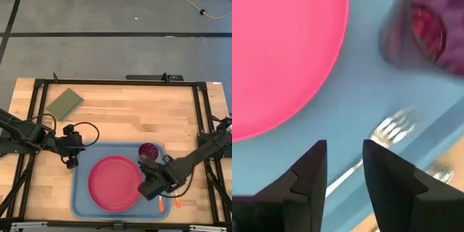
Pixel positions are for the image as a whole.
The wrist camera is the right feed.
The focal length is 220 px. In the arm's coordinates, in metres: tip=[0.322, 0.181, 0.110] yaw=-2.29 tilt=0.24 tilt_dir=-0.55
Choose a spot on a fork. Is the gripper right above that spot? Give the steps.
Fork: at (395, 127)
Spot straight below the gripper: (343, 115)
Gap right in the picture ≈ 0.056 m
Gap up in the picture ≈ -0.012 m
Picture right, in the arm's axes = (cos(yaw), sin(yaw)) = (cos(-2.29), sin(-2.29)) = (-0.659, -0.752)
Picture up, in the arm's axes = (-sin(yaw), cos(yaw)) = (0.752, -0.659)
Move = gap right × picture right + gap up × picture up = 0.056 × (-0.659, -0.752) + (-0.012) × (0.752, -0.659) = (-0.046, -0.034) m
Goal = tip + move = (0.322, 0.181) + (-0.046, -0.034) = (0.276, 0.147) m
Length of the move = √((-0.046)² + (-0.034)²) = 0.057 m
Lined up (within 0.02 m)? 0.057 ≥ 0.02, so no
